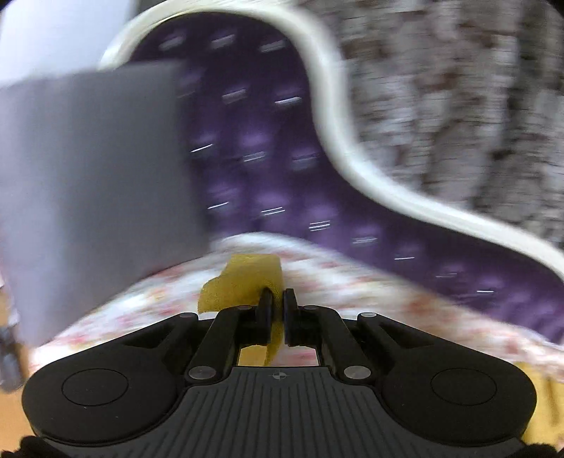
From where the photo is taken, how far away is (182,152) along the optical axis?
1.325ft

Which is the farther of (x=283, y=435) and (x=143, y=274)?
(x=143, y=274)

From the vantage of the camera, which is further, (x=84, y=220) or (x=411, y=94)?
(x=411, y=94)

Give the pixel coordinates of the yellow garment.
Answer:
[246,282]

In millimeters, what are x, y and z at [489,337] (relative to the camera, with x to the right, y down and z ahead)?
(413, 201, 359)

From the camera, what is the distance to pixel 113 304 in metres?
0.325

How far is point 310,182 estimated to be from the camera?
1.658ft

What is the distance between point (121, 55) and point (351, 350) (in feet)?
1.940

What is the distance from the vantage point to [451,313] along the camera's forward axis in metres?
0.413

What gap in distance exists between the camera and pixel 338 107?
460 mm

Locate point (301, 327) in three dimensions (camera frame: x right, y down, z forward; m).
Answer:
(0.009, 0.037, 0.100)

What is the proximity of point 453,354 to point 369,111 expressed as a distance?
1.532 feet

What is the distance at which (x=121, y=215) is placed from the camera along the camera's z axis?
32.7 centimetres

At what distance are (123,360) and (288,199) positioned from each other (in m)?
0.474

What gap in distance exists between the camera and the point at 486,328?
379 millimetres

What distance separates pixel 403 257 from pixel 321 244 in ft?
0.547

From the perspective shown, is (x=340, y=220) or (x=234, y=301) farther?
(x=340, y=220)

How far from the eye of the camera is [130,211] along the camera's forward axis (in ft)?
1.115
